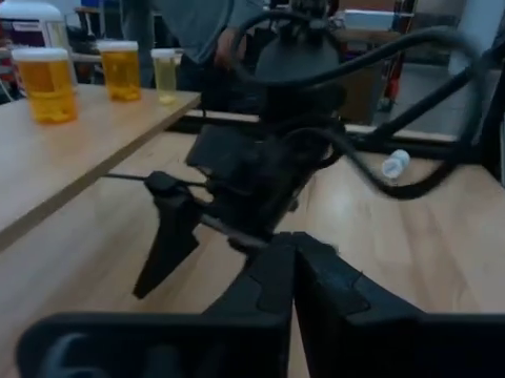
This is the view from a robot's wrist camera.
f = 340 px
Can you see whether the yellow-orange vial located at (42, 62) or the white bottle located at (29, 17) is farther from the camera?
the white bottle
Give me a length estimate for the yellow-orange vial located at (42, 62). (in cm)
6.9 cm
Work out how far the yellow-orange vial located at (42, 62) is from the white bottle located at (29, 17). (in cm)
11.3 cm
